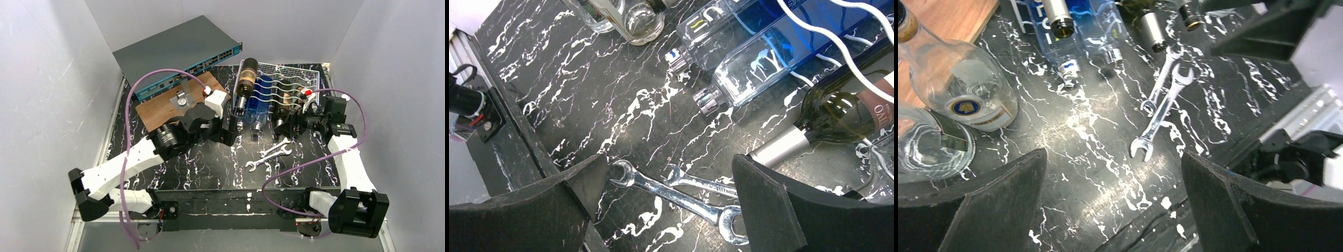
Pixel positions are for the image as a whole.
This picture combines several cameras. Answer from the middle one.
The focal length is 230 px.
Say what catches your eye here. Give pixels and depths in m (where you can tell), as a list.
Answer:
- green wine bottle (837, 112): 0.226 m
- rack wire (816, 31)

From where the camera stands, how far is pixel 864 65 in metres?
0.225

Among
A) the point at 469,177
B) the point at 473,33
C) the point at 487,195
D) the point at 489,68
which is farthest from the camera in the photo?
the point at 473,33

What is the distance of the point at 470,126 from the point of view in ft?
1.725

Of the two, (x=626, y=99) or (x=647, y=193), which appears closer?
(x=647, y=193)

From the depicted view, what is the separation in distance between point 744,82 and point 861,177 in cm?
17.2

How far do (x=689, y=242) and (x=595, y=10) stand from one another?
40.4cm

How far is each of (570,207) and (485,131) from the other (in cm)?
55.2

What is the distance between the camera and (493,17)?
0.625m

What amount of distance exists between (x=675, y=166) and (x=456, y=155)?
0.544 m

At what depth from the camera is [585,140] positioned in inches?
16.04

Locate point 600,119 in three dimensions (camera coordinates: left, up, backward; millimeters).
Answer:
(128, 15, -407)

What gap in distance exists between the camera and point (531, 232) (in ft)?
0.230

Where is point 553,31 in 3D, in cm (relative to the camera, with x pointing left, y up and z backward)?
(27.0, 22.1, -51.7)

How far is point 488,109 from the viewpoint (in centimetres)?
51.7

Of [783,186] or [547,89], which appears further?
[547,89]

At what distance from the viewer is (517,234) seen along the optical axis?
0.207 ft

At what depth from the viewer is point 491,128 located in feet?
1.634
